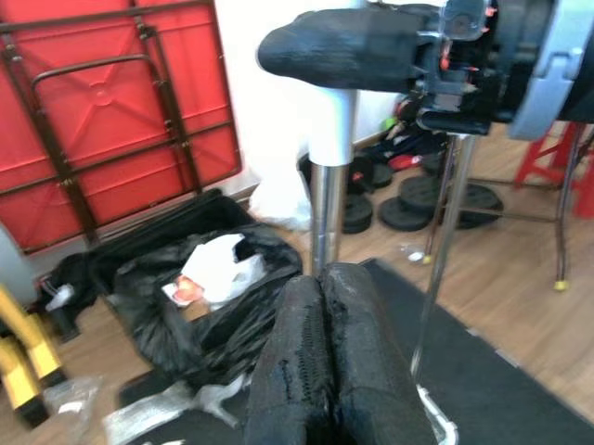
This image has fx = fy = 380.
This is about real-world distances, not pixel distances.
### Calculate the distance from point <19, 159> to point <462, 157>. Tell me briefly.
Somewhere around 107.7 cm.

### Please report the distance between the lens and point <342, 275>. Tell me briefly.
Close to 8.8 cm.

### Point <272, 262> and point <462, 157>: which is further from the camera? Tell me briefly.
Point <272, 262>, I'd say.

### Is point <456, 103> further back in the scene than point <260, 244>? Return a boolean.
false

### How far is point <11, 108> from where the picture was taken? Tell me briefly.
The depth is 92.8 cm.

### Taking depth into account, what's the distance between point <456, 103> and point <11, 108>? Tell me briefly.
My estimate is 113.4 cm.

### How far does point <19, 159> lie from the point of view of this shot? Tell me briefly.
Roughly 98.0 cm from the viewpoint.

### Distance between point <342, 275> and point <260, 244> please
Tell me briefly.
About 96.3 cm, straight-line.

